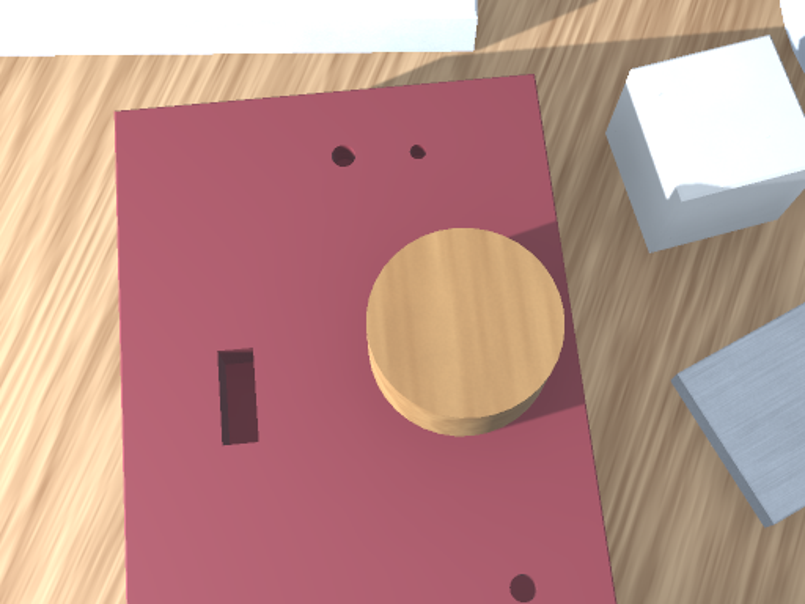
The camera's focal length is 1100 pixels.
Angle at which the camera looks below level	72 deg
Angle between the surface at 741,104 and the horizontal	0 deg
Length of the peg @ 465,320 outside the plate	2.4 centimeters
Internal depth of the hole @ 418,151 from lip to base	0.8 centimeters
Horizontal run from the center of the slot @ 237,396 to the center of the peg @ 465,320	6.3 centimeters
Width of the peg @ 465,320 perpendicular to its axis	5.1 centimeters
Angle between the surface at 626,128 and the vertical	0 deg
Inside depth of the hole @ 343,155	1.0 centimeters
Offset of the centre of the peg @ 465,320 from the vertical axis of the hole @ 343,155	6.7 centimeters
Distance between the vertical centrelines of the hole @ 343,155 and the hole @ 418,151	2.2 centimeters
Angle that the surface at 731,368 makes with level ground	0 deg
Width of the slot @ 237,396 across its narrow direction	1.0 centimeters
